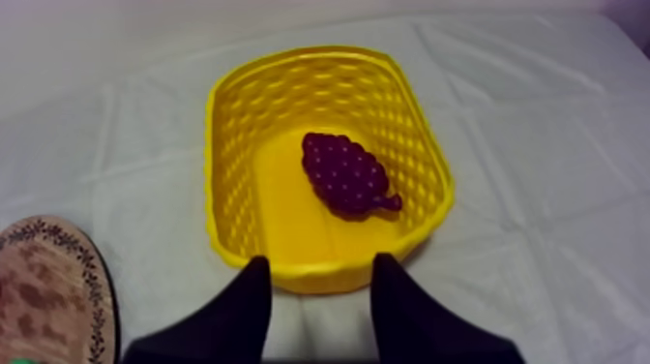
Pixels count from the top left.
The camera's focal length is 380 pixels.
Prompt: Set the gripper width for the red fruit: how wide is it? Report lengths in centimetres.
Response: Around 6.1 cm across.

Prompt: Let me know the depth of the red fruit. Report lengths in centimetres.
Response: Around 34.1 cm.

